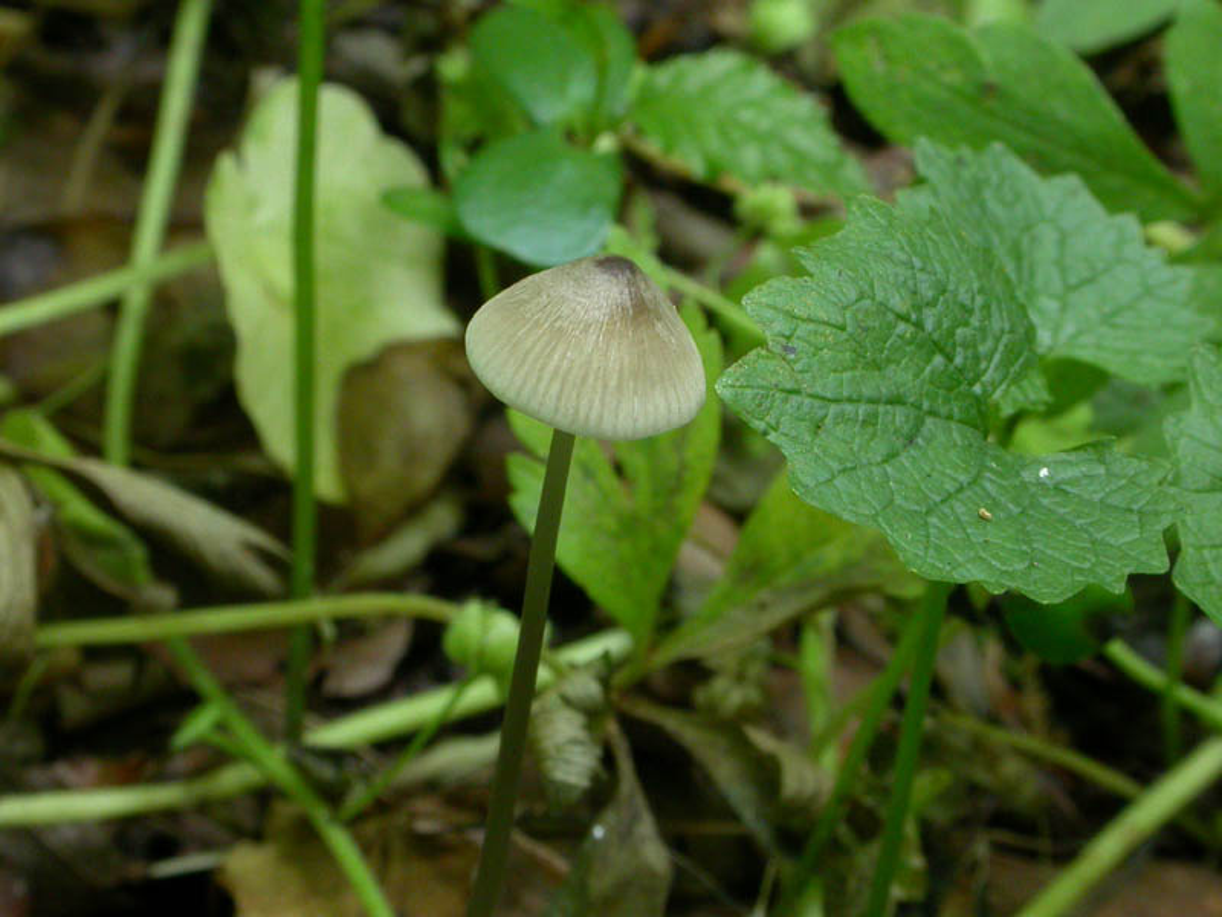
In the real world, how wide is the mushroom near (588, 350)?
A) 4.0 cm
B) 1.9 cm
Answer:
B
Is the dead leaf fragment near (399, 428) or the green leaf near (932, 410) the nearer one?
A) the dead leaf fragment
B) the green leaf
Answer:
B
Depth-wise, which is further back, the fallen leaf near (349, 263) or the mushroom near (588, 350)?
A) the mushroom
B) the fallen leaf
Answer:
B
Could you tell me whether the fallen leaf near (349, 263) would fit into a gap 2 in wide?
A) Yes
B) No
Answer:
A
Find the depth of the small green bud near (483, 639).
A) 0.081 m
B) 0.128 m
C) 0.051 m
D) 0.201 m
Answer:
D
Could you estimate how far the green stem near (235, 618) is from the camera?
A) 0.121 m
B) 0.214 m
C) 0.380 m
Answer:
B
